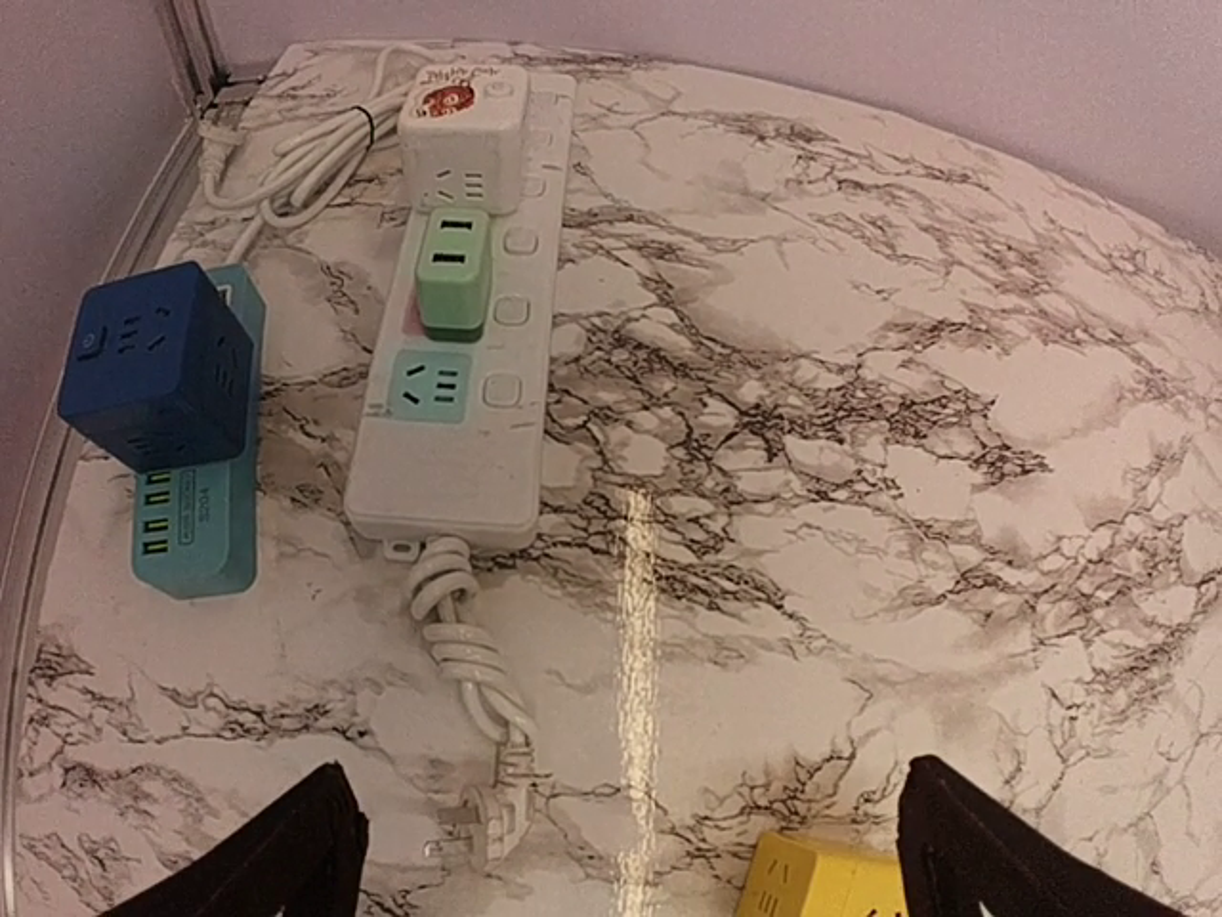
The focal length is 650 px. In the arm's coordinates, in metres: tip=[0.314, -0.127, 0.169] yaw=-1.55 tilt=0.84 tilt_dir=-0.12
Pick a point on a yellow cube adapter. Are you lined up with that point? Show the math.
Yellow cube adapter: pixel (799, 877)
Spot straight below the gripper: (567, 761)
Offset right in the image ≈ 0.077 m
Offset up in the image ≈ -0.045 m
Image right, in the arm's axes = (cos(yaw), sin(yaw)) = (cos(-1.55), sin(-1.55)) = (0.021, -1.000)
Image up, in the arm's axes = (-sin(yaw), cos(yaw)) = (1.000, 0.021)
Move = offset right · image right + offset up · image up = 0.077 · (0.021, -1.000) + (-0.045) · (1.000, 0.021) = (-0.043, -0.078) m
Target = tip + move = (0.314, -0.127) + (-0.043, -0.078) = (0.271, -0.205) m
Distance to move = √((-0.043)² + (-0.078)²) = 0.089 m
Lined up (within 0.02 m)? 0.089 ≥ 0.02, so no
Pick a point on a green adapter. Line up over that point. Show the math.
Green adapter: pixel (455, 258)
Spot straight below the gripper: (567, 761)
Offset right in the image ≈ -0.052 m
Offset up in the image ≈ 0.182 m
Image right, in the arm's axes = (cos(yaw), sin(yaw)) = (cos(-1.55), sin(-1.55)) = (0.021, -1.000)
Image up, in the arm's axes = (-sin(yaw), cos(yaw)) = (1.000, 0.021)
Move = offset right · image right + offset up · image up = -0.052 · (0.021, -1.000) + 0.182 · (1.000, 0.021) = (0.181, 0.056) m
Target = tip + move = (0.314, -0.127) + (0.181, 0.056) = (0.495, -0.071) m
Distance to move = √(0.181² + 0.056²) = 0.189 m
Lined up to begin with (within 0.02 m)? 0.189 ≥ 0.02, so no
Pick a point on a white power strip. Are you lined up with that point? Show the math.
White power strip: pixel (447, 459)
Spot straight below the gripper: (567, 761)
Offset right in the image ≈ -0.052 m
Offset up in the image ≈ 0.116 m
Image right, in the arm's axes = (cos(yaw), sin(yaw)) = (cos(-1.55), sin(-1.55)) = (0.021, -1.000)
Image up, in the arm's axes = (-sin(yaw), cos(yaw)) = (1.000, 0.021)
Move = offset right · image right + offset up · image up = -0.052 · (0.021, -1.000) + 0.116 · (1.000, 0.021) = (0.115, 0.054) m
Target = tip + move = (0.314, -0.127) + (0.115, 0.054) = (0.429, -0.073) m
Distance to move = √(0.115² + 0.054²) = 0.127 m
Lined up (within 0.02 m)? 0.127 ≥ 0.02, so no
